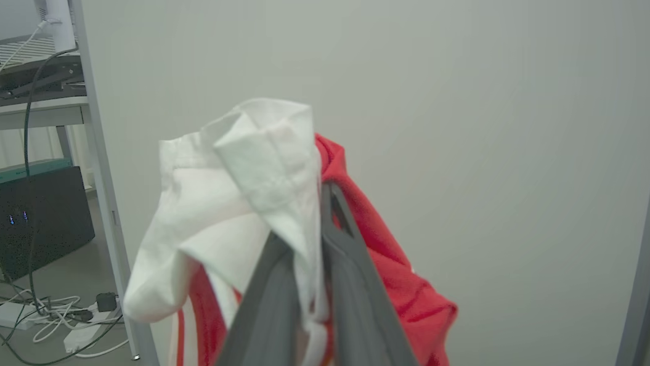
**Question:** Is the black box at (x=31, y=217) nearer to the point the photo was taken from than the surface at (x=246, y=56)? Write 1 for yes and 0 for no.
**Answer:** 0

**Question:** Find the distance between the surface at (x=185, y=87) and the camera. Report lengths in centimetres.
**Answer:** roughly 55.2 cm

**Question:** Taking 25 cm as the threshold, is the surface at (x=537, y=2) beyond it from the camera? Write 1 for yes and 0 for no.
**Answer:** 1

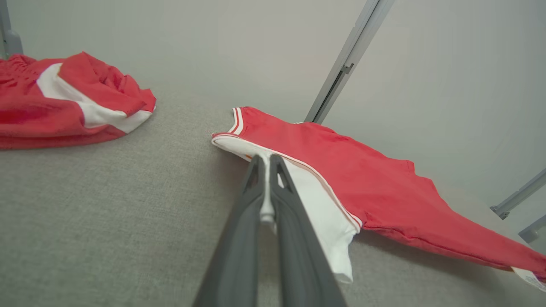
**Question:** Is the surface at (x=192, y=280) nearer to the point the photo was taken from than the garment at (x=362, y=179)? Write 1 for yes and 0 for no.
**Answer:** 1

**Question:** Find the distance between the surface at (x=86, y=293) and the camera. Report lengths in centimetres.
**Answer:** roughly 12.2 cm

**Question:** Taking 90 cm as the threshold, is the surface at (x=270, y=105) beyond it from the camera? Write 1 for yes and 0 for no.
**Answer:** 0

